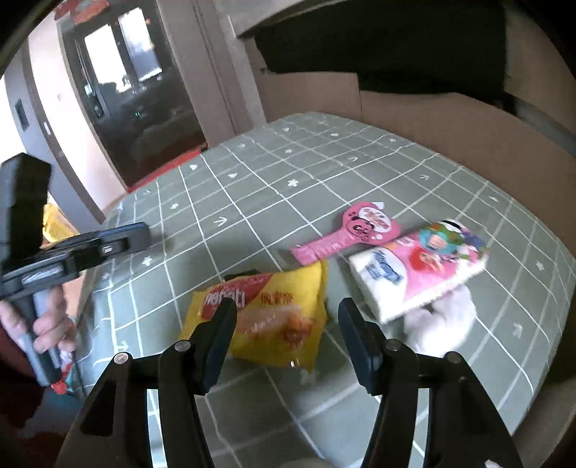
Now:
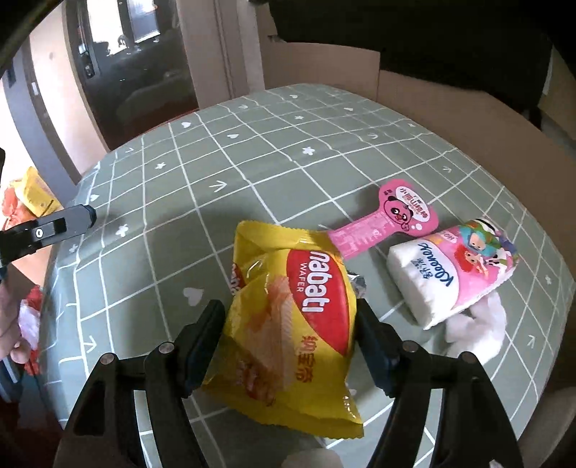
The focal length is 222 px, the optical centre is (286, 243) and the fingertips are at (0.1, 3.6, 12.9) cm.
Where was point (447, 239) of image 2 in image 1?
[403, 244]
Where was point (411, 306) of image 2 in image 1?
[369, 305]
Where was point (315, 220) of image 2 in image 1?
[294, 242]
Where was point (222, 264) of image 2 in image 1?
[224, 281]
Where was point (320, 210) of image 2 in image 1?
[299, 233]
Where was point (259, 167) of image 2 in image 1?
[252, 202]
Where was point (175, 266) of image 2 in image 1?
[189, 285]
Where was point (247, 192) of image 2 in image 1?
[242, 224]
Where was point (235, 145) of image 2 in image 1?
[234, 184]
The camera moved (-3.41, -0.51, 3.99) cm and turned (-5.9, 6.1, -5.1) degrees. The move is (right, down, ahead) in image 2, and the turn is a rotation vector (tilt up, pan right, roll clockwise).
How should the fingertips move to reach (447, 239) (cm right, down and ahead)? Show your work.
In image 1: (403, 244)
Lens distortion: too large to triangulate
Depth ≈ 11.6 cm
Right of the camera ≈ 10.5 cm
Down from the camera ≈ -0.2 cm
From the fingertips = (right, down, depth) - fingertips = (10.5, -0.2, 11.6) - (0.1, 3.6, 12.9) = (10.4, -3.8, -1.3) cm
Between the fingers? no
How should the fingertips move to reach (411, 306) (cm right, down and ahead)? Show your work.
In image 1: (369, 305)
Lens distortion: too large to triangulate
Depth ≈ 11.0 cm
Right of the camera ≈ 7.3 cm
Down from the camera ≈ 3.7 cm
From the fingertips = (right, down, depth) - fingertips = (7.3, 3.7, 11.0) - (0.1, 3.6, 12.9) = (7.2, 0.1, -1.9) cm
Between the fingers? no
